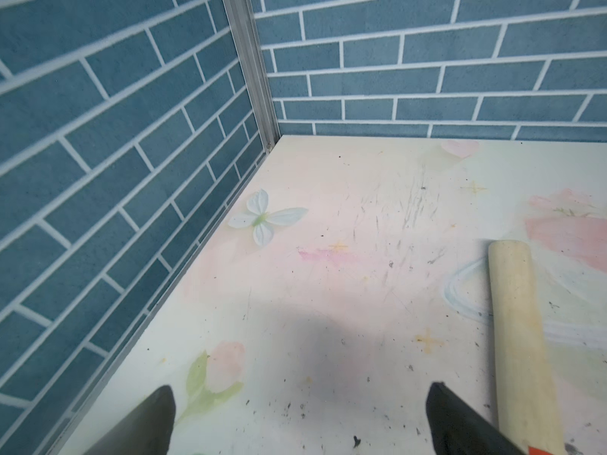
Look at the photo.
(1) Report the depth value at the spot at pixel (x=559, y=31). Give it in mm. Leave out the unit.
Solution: 320
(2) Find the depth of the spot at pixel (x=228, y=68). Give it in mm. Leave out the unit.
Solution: 448
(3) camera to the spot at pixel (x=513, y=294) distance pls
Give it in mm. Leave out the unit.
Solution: 223
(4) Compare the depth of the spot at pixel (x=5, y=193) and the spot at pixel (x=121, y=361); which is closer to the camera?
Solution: spot at pixel (x=5, y=193)
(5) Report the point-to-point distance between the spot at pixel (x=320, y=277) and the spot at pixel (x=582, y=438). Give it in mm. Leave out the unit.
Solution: 223
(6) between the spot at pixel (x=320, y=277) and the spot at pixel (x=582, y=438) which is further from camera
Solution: spot at pixel (x=320, y=277)
